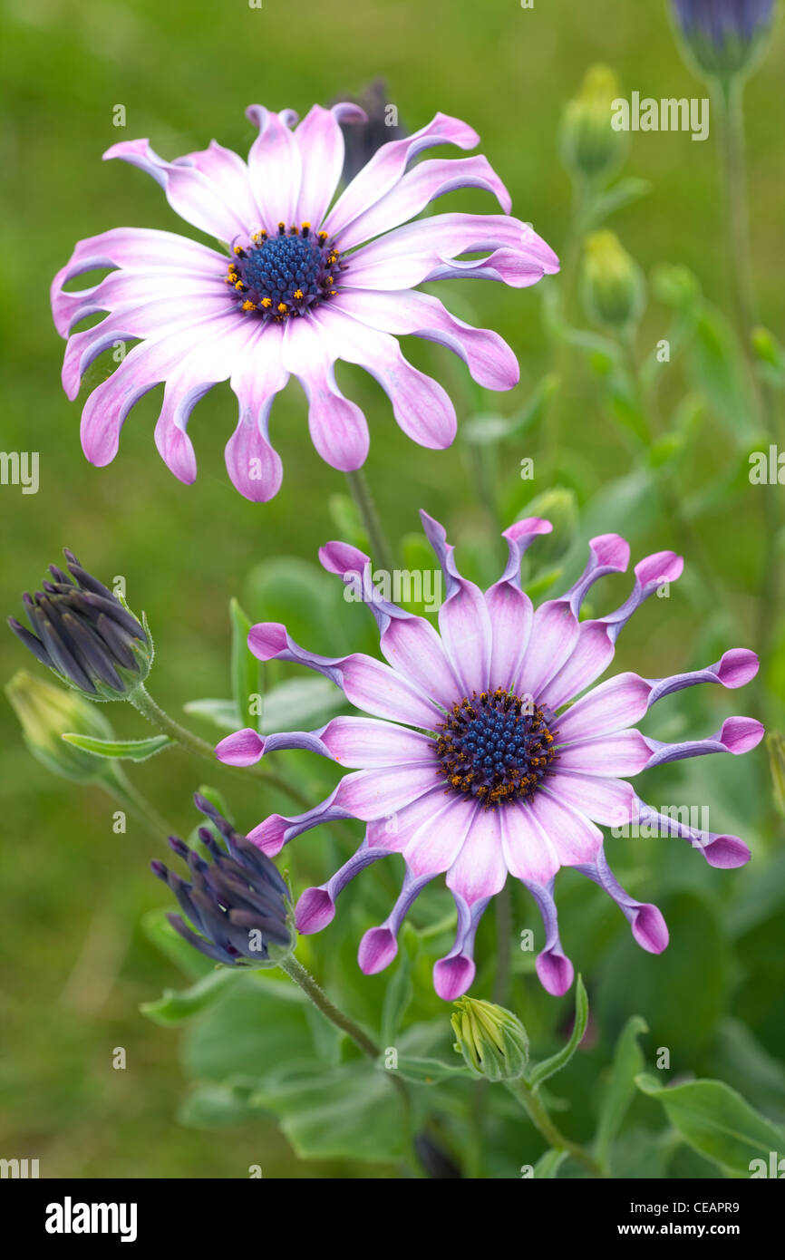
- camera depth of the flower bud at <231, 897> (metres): 0.212
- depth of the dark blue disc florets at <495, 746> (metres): 0.218
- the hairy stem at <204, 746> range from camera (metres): 0.237
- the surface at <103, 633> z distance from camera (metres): 0.221
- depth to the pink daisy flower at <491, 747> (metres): 0.218
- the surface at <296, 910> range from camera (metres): 0.214
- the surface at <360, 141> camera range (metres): 0.264
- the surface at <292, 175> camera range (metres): 0.243
